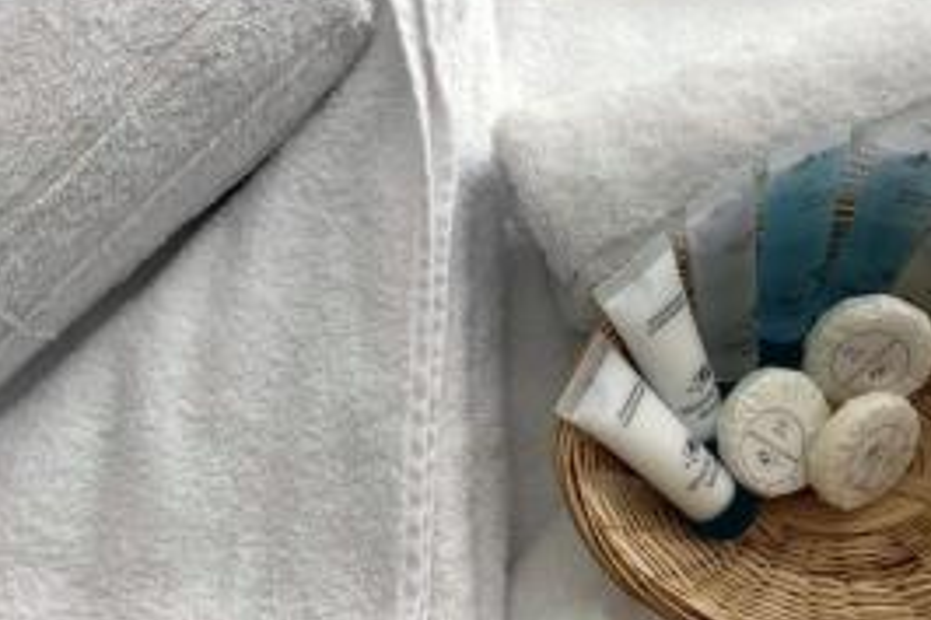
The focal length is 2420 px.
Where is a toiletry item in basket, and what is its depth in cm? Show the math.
Pixel: (796, 239)
Endpoints: (775, 366), (813, 141)
Size in pixels = √((813 - 775)² + (366 - 141)²) = 228 px
Actual size ≈ 7.9 cm
Depth = focal length · actual size / size in pixels = 2420 · 7.9 / 228 = 83.9 cm
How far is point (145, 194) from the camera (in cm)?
82.8
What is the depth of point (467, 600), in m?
0.82
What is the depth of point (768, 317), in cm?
87.4
